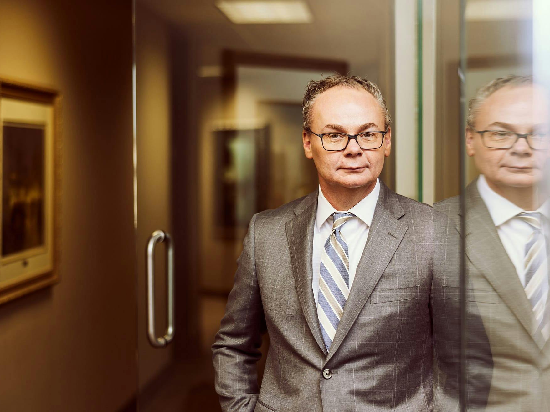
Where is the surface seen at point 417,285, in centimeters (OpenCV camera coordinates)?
(28, 16, 106)

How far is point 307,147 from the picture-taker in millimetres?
1132

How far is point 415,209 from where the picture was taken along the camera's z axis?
3.67ft

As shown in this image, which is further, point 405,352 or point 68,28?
point 68,28

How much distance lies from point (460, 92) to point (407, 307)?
1.50 feet

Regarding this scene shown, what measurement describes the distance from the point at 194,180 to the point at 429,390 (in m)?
0.95

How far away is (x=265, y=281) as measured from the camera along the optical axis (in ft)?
3.95

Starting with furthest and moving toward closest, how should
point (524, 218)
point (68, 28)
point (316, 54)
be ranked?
point (68, 28), point (316, 54), point (524, 218)

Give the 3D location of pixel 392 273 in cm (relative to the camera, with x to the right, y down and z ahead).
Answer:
(24, 14, 107)

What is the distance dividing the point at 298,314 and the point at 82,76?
7.45 ft

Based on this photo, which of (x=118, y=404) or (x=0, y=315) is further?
(x=118, y=404)

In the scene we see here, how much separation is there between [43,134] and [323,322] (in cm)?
200

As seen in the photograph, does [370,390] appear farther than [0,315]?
No

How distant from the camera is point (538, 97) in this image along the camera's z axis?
0.67m

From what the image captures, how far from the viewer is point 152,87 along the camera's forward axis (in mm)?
1683

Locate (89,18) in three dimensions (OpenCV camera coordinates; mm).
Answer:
(-1028, -1041, 2942)

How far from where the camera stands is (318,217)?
1178mm

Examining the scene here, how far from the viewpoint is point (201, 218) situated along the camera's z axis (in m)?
1.69

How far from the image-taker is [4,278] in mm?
2304

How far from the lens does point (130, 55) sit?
323 cm

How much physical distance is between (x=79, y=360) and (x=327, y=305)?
221cm

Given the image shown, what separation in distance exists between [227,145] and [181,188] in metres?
0.21

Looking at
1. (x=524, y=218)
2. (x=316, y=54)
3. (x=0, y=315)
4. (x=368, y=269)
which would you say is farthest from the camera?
(x=0, y=315)
